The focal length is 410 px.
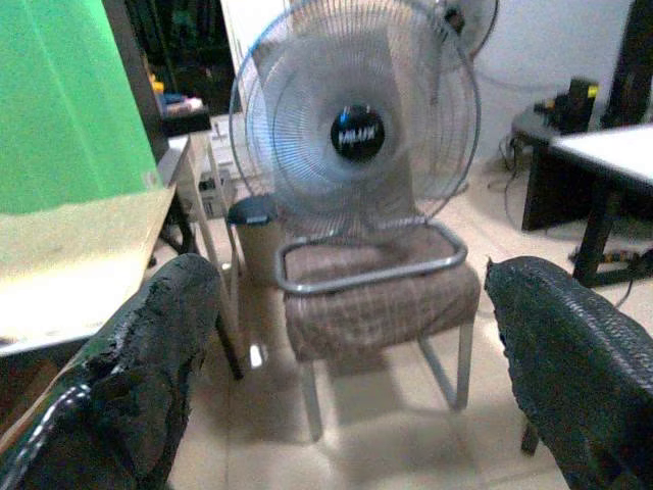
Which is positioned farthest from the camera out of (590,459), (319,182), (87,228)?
(319,182)

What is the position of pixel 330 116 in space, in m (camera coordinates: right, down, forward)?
(0.005, -0.211, 0.707)

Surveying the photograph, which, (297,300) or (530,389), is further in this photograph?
(297,300)

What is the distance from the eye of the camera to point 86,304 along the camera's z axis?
385 millimetres

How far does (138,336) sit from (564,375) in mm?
73

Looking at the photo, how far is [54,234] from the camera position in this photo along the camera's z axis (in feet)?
1.766

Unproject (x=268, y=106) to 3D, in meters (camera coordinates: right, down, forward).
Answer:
(-0.101, -0.233, 0.721)

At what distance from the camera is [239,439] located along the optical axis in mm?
984

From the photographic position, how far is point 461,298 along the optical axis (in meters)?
0.815

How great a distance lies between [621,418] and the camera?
0.198 feet

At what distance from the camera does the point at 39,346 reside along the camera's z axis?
1.129ft

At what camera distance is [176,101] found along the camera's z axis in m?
1.048

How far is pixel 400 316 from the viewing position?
81.0 cm

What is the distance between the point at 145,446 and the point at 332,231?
84.8cm

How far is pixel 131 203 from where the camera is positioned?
23.28 inches

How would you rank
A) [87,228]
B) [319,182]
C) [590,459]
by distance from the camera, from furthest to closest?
[319,182] > [87,228] > [590,459]

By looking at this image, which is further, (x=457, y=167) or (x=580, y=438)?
(x=457, y=167)

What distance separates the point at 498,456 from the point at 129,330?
3.274 feet

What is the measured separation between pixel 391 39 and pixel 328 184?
0.265 meters

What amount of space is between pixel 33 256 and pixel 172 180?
0.782ft

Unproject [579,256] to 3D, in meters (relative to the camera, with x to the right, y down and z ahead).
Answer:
(0.414, 0.027, 0.677)

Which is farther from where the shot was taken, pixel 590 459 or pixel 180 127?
pixel 180 127

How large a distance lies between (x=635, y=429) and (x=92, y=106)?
0.655 meters
